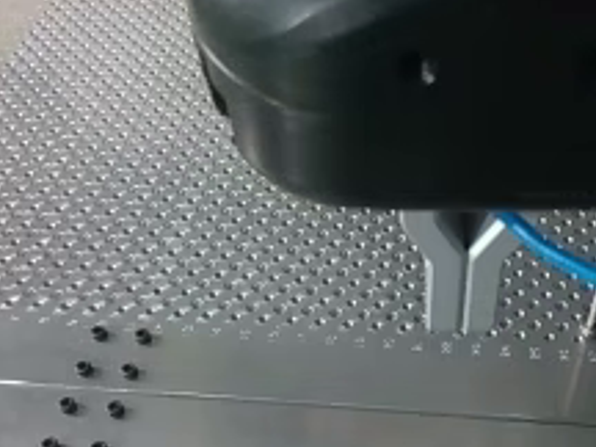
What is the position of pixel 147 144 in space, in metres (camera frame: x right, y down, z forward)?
(-0.128, -0.067, 0.752)

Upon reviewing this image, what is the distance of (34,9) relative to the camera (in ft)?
3.071

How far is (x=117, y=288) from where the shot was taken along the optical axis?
0.624 m

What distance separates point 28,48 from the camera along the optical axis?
879 mm

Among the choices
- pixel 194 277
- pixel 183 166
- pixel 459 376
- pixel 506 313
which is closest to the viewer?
pixel 459 376

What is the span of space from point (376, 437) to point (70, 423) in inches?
7.54

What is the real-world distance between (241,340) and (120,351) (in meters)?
0.081

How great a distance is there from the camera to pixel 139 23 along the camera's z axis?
0.907 metres

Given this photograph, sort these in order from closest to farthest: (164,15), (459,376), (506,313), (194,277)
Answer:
(459,376) < (506,313) < (194,277) < (164,15)

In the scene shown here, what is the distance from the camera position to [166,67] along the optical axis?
841 millimetres

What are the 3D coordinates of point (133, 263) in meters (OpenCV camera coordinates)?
(-0.121, 0.030, 0.641)

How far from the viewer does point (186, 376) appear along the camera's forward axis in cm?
55.8

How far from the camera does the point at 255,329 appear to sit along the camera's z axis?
0.584m

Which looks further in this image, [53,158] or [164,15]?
[164,15]

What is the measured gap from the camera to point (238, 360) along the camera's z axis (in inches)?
22.27

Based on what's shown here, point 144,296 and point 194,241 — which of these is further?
point 194,241

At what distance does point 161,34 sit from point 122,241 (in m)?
0.303

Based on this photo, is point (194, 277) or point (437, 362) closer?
point (437, 362)

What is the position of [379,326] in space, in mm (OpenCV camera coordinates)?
(56, 72, 578)

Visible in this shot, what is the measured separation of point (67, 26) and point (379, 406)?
0.569 meters

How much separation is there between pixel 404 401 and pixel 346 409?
1.48 inches

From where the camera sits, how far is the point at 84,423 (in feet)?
1.761

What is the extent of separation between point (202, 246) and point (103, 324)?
96mm
